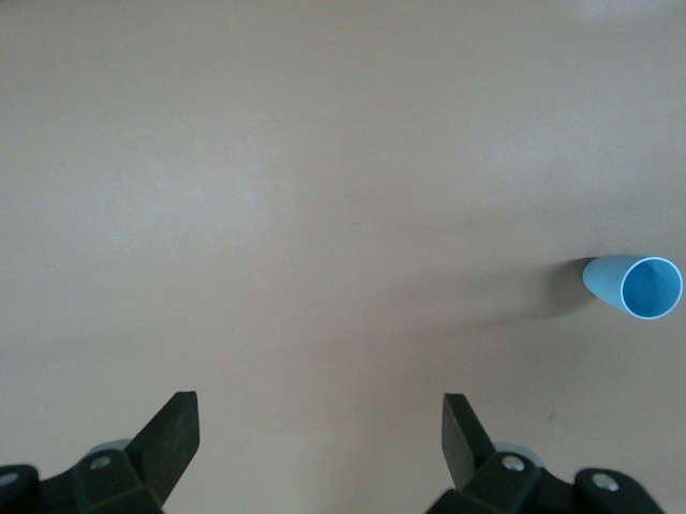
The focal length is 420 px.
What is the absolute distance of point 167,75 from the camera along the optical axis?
56.2 cm

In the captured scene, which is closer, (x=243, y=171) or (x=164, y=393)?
(x=243, y=171)

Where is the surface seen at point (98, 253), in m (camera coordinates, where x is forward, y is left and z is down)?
(0.591, 0.356, -0.012)

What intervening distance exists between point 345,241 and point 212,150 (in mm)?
224

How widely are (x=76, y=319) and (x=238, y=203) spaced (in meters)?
0.29

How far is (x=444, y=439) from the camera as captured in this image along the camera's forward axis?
152mm

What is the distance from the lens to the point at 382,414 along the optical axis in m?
0.63

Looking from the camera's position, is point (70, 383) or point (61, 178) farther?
point (70, 383)

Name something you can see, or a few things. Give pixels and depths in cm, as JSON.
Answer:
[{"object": "blue cup", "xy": [639, 287], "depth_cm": 57.0}]

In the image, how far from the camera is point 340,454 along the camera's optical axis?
636mm

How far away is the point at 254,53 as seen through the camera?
0.56 m

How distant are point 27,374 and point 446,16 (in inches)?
31.11

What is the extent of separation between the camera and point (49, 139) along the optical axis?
0.57m

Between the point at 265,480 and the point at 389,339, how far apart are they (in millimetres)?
294

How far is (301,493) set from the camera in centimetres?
64.4

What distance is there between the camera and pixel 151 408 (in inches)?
24.49

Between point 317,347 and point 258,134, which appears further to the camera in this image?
point 317,347

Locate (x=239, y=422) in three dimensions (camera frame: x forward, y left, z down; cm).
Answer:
(62.7, 16.2, 24.4)
